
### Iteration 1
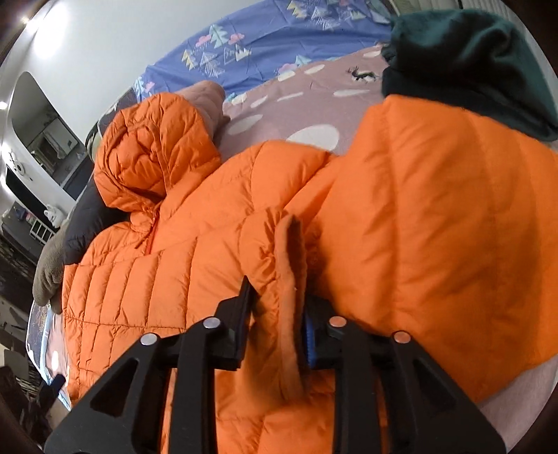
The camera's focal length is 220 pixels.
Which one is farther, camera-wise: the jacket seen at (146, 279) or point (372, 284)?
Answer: The jacket seen at (146, 279)

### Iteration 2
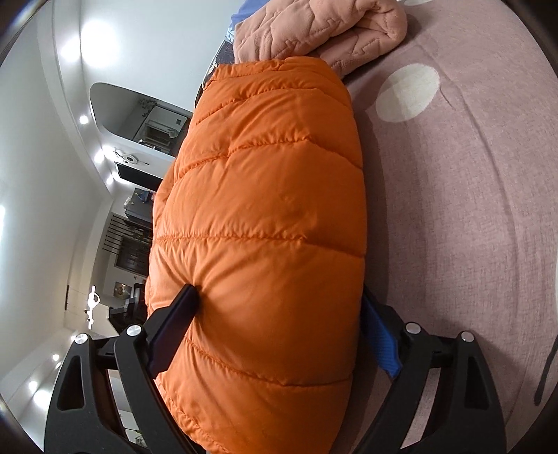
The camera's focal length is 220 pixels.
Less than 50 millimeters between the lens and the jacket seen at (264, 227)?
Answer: No
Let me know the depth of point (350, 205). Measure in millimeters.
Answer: 101 millimeters
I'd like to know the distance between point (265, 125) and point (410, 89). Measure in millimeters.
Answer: 135 millimeters
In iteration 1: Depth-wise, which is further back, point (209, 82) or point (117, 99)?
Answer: Point (117, 99)
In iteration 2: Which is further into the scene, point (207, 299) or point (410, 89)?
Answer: Point (410, 89)
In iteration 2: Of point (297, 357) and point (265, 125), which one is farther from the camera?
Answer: Point (265, 125)
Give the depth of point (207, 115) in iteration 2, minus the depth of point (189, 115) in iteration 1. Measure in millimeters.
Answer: -105 millimeters
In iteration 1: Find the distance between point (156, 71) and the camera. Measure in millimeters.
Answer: 843 millimeters
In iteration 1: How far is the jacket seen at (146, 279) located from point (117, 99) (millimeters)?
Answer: 1524 millimeters
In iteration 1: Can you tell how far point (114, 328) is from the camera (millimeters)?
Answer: 151 millimeters
